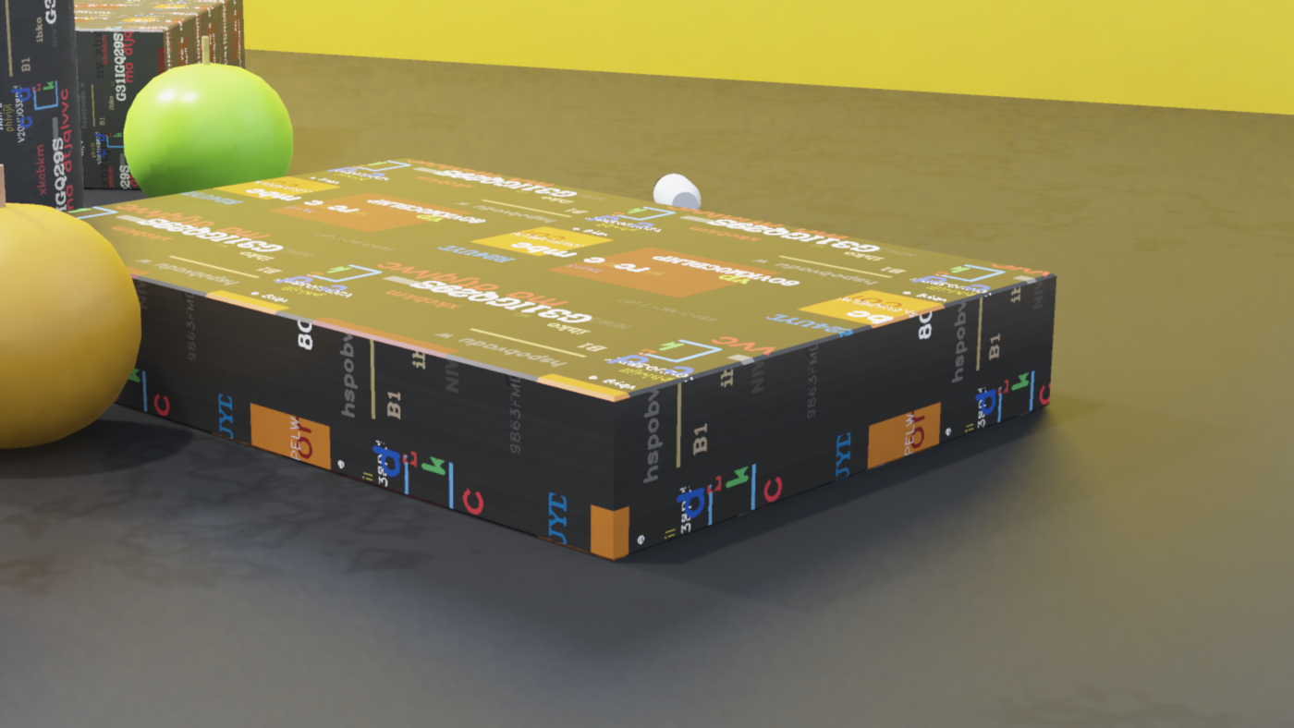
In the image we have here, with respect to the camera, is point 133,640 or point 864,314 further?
point 864,314

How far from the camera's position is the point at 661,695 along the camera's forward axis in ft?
1.382

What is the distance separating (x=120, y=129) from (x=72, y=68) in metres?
0.148

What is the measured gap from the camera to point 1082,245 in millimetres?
820

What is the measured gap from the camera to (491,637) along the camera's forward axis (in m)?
0.448

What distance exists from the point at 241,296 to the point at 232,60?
46.7 centimetres

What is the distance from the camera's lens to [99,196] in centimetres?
89.0

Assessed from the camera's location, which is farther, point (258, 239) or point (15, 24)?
point (15, 24)

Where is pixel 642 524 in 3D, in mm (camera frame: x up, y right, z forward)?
(-34, -1, 495)

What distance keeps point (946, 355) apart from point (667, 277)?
0.075 meters

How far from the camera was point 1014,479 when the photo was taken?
1.808ft

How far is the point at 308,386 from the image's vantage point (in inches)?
21.62

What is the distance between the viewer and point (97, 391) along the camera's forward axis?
21.79 inches

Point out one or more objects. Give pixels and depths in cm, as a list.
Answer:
- plug (677, 192): 84.6 cm

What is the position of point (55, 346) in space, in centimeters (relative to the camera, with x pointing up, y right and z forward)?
(0.4, -13.9, 54.0)

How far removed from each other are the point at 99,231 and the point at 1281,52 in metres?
0.683

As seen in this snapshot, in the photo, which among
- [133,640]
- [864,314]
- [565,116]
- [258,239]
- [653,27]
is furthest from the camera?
[653,27]

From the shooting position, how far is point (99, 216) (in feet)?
2.176
